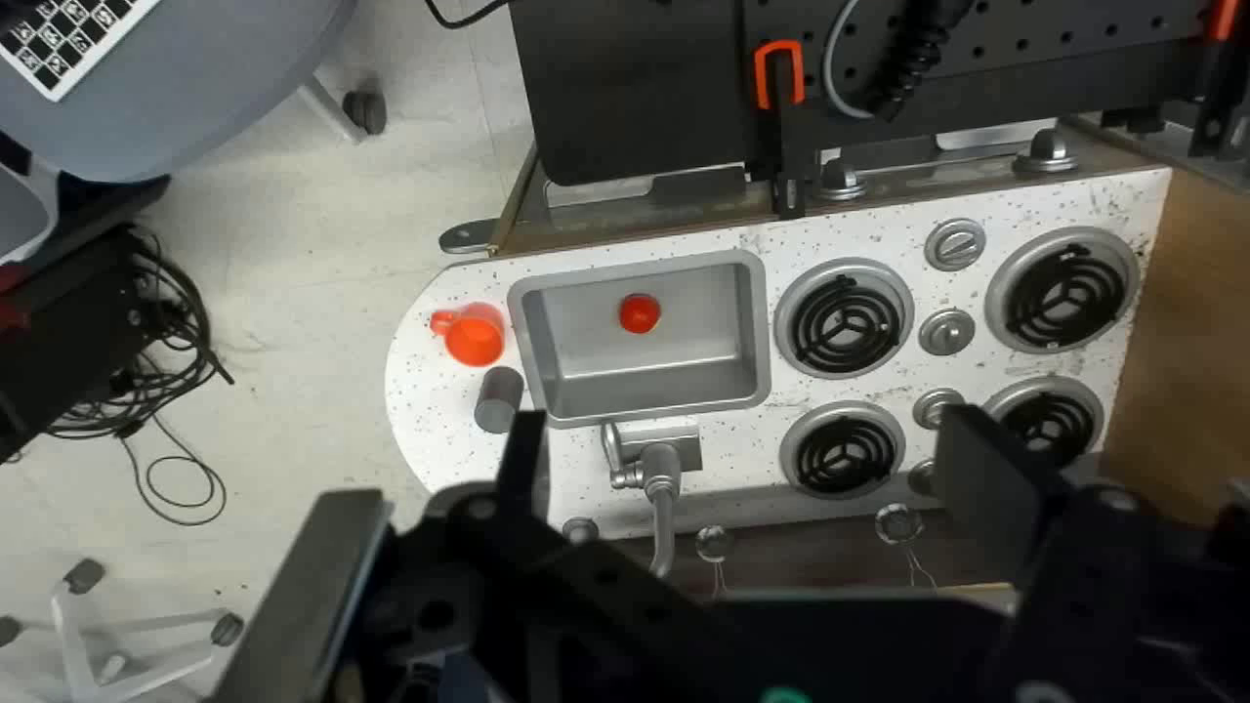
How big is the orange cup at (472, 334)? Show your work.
True size ≈ 7.0 cm
Opposite edges: (437, 334), (503, 334)
Apparent size = 503 - 437 = 66 px
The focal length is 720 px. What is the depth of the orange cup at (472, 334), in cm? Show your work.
Distance = focal length · true size / apparent size = 720 · 7.0 / 66 = 76.4 cm
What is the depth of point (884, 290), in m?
0.651
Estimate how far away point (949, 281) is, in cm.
65.2
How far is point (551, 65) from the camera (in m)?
0.448
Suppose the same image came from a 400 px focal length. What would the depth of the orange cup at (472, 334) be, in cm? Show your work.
Distance = focal length · true size / apparent size = 400 · 7.0 / 66 = 42.4 cm
